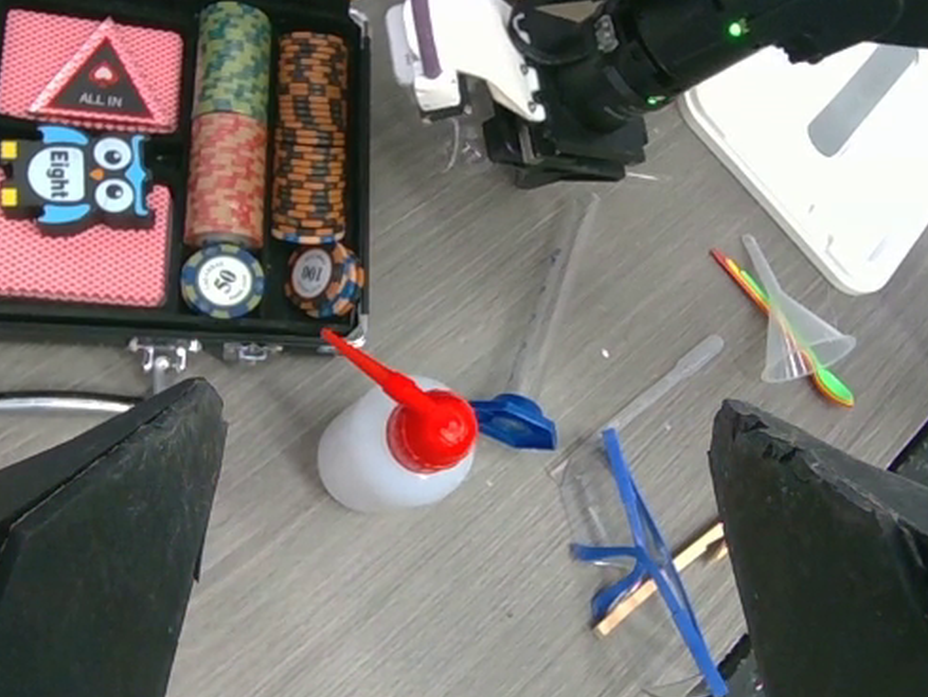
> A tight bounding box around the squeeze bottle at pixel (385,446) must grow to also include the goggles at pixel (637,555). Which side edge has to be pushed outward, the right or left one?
Right.
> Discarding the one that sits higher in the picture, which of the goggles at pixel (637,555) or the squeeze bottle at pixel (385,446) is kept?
The goggles.
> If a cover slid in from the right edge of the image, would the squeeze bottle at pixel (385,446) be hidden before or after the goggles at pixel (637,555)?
After.
